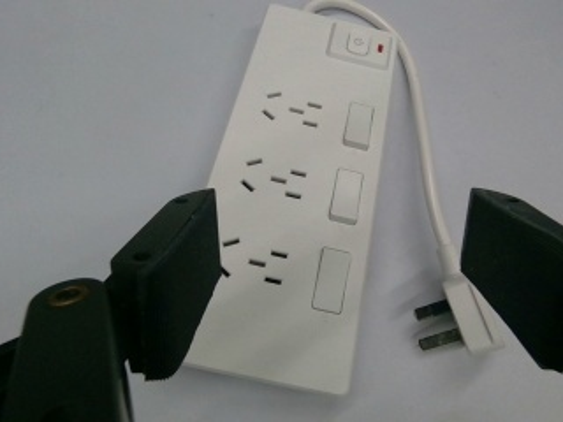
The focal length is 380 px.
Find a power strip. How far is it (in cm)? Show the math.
Location: (294, 178)
Opposite edges: (209, 186), (373, 209)
Apparent span = √((373 − 209)² + (209 − 186)²) = 166 px
Physical span ≈ 8.2 cm
Depth = focal length × physical span ÷ apparent span = 380 × 8.2 ÷ 166 = 18.8 cm
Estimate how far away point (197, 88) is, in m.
0.24
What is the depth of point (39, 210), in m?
0.20
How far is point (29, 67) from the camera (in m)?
0.23
